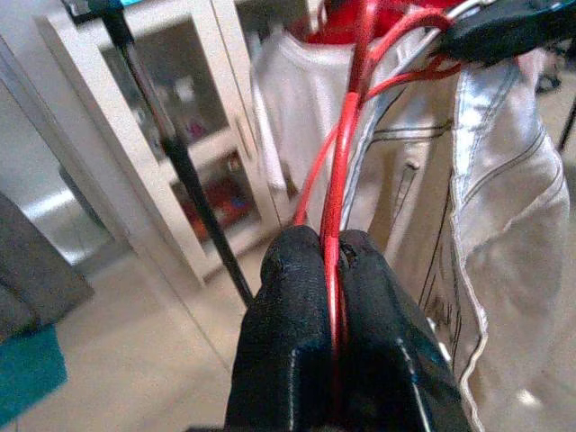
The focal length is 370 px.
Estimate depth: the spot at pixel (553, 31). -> 20.5cm, roughly.
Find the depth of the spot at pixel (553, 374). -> Depth: 85.0cm.
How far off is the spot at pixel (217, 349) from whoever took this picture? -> Roughly 104.9cm.
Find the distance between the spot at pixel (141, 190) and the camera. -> 102.9cm from the camera.
